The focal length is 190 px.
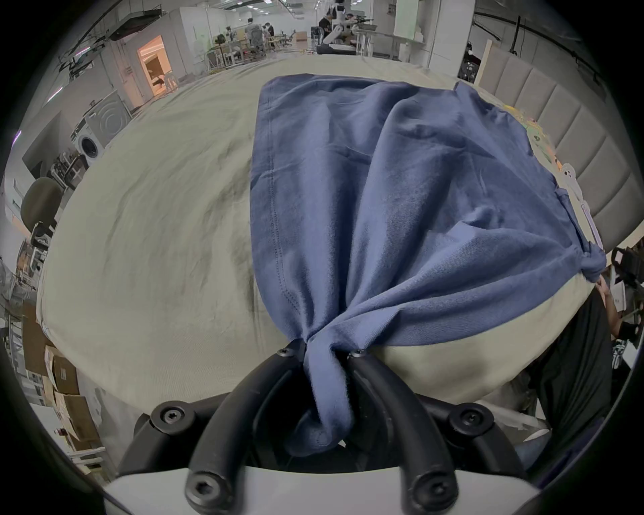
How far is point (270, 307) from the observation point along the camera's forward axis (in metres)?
0.11

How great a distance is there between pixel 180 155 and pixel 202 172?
0.08m

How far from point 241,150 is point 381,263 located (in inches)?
6.93

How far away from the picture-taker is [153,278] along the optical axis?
113 millimetres

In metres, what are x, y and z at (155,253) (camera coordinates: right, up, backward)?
(-0.141, 0.004, -0.122)

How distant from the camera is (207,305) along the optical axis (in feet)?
0.37

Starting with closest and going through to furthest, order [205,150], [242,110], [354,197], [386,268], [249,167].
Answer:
[386,268]
[354,197]
[249,167]
[205,150]
[242,110]

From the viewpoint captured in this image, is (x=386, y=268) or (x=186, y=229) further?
(x=186, y=229)

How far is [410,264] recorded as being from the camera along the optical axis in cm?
11.0

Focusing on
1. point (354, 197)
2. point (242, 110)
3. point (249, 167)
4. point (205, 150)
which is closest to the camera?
point (354, 197)

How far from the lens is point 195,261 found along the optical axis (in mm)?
123

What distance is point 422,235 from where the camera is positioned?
0.377ft

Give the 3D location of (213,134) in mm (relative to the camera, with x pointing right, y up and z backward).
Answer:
(-143, 162, -190)

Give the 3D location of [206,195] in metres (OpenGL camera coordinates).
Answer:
(-0.103, 0.056, -0.144)

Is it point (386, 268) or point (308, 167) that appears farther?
point (308, 167)

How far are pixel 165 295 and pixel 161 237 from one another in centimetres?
5.4

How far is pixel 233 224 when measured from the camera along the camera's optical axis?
132mm

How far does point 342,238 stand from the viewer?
0.12 metres

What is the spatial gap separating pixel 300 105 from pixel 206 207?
0.17 meters

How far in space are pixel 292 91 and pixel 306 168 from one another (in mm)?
164

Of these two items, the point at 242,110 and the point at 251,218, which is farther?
the point at 242,110

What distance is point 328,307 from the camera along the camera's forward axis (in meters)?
0.10

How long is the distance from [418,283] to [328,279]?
0.05m
